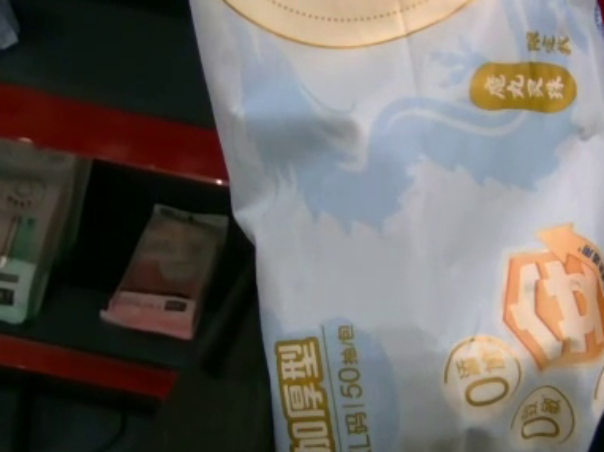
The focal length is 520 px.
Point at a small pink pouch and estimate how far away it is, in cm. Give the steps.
Position in the image: (169, 266)
Opposite edges: (131, 257), (209, 283)
Span in the image = sqrt((209 - 131)^2 + (283 - 257)^2) = 82 px
True span ≈ 12.1 cm
Distance = focal length * true span / span in the image = 520 * 12.1 / 82 = 76.7 cm
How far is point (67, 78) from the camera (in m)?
0.396
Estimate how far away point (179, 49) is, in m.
0.442
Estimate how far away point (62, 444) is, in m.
0.971
